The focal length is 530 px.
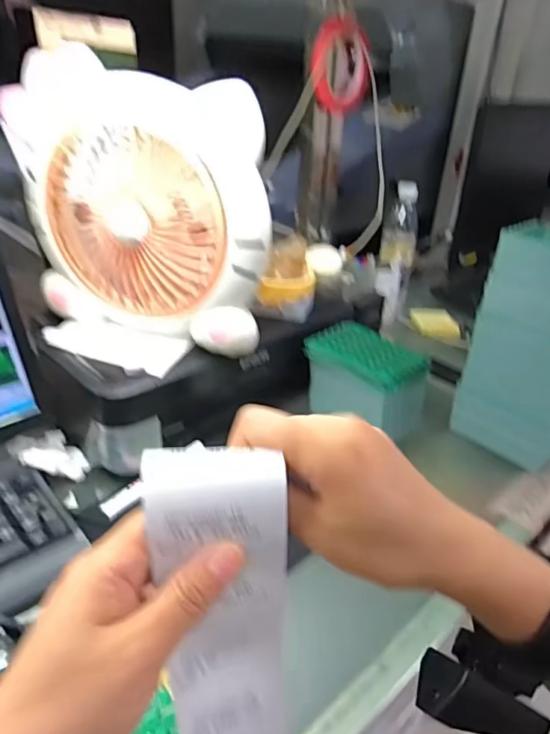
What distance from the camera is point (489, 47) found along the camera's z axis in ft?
5.259

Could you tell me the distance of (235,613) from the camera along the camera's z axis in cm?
22.9

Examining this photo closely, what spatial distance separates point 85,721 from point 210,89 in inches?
20.16

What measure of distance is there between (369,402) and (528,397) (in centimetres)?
19.4

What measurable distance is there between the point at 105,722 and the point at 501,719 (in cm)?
18.4

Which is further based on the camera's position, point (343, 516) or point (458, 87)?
point (458, 87)

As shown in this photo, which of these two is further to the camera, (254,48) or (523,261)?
(254,48)

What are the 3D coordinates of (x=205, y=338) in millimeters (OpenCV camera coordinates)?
(-72, -26, 593)

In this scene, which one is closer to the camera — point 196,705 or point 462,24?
point 196,705

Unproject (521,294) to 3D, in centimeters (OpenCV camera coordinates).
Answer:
(28.5, -8.1, 59.9)

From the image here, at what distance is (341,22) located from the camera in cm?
83.7

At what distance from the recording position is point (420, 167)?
1746 millimetres

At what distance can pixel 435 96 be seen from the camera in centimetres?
169.3

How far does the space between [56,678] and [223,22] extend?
2511 millimetres

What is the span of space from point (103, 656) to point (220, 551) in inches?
2.20

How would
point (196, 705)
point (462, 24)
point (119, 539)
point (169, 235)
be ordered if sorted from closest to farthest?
point (119, 539) → point (196, 705) → point (169, 235) → point (462, 24)

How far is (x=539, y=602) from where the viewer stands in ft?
0.714

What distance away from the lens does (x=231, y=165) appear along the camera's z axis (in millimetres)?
531

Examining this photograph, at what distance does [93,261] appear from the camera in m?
0.611

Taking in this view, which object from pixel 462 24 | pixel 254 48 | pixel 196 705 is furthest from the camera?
pixel 254 48

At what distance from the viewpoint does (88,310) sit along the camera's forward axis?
0.654 meters

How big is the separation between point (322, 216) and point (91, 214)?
1.605 feet

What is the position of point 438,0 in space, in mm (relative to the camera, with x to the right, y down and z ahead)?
(476, -1027, 1623)
